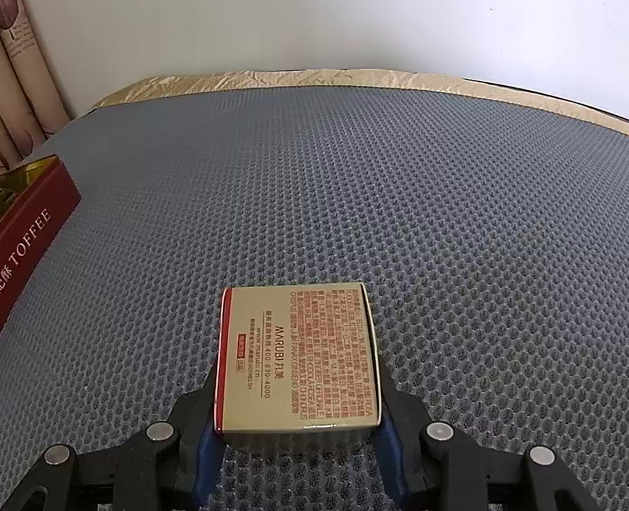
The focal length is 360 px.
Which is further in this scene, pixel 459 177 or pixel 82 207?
pixel 82 207

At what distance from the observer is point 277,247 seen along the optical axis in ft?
0.645

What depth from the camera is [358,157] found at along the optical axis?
0.254m

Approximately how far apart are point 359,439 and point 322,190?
0.166 metres

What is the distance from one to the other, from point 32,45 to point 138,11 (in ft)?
1.322

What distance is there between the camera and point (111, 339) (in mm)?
168

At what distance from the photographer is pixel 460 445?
7.1 cm

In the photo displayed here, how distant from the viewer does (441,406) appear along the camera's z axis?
12.2cm

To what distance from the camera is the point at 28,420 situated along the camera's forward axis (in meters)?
0.132

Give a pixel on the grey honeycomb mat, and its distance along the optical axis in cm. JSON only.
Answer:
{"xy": [476, 238], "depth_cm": 18.3}

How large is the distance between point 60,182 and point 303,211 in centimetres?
22.4

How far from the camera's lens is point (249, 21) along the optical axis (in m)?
0.428

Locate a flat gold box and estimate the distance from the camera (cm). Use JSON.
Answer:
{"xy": [299, 357], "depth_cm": 9.6}

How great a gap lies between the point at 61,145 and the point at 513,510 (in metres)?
0.642

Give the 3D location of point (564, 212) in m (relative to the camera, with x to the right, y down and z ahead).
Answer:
(0.158, -0.029, 0.185)

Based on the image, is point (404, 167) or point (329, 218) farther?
point (404, 167)

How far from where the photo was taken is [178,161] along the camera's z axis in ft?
0.983

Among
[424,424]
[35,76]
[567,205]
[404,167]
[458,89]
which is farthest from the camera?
[35,76]

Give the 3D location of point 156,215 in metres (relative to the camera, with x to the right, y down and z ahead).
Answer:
(-0.115, -0.030, 0.242)
